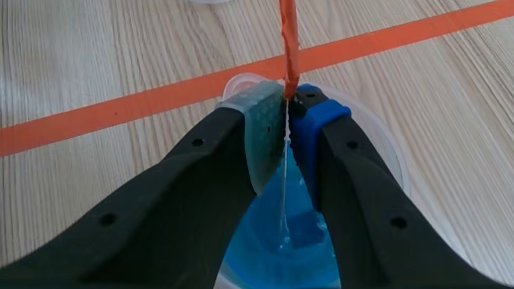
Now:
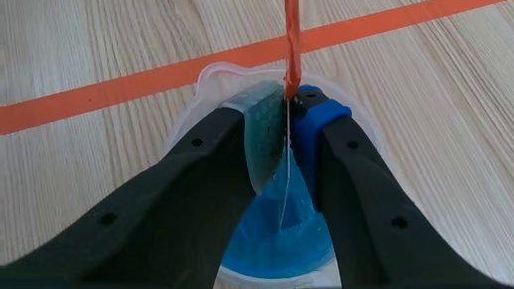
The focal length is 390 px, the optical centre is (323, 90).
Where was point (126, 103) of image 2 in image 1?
[151, 117]
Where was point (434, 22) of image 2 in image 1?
[459, 33]
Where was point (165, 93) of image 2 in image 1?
[189, 107]
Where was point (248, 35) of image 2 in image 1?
[271, 47]
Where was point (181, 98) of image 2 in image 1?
[204, 111]
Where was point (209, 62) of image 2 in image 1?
[233, 74]
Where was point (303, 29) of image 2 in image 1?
[326, 41]
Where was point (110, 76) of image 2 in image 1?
[135, 90]
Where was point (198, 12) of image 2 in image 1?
[222, 25]
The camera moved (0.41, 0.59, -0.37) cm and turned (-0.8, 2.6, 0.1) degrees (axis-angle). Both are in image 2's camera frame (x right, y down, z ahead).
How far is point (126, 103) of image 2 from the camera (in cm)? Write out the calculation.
Same point in image 1: (151, 117)
Lens distortion: small
Without the rotation = (151, 117) rotated by (0.8, -2.6, -0.1) degrees = (130, 112)
Parallax in y = 112 - 103 = 9 px, too small to triangulate
Estimated depth ≈ 25.4 cm
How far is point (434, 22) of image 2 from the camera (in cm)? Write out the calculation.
Same point in image 1: (459, 33)
Lens distortion: small
Without the rotation = (459, 33) rotated by (0.8, -2.6, -0.1) degrees = (440, 28)
Parallax in x = 440 - 434 = 6 px, too small to triangulate
Estimated depth ≈ 32.3 cm
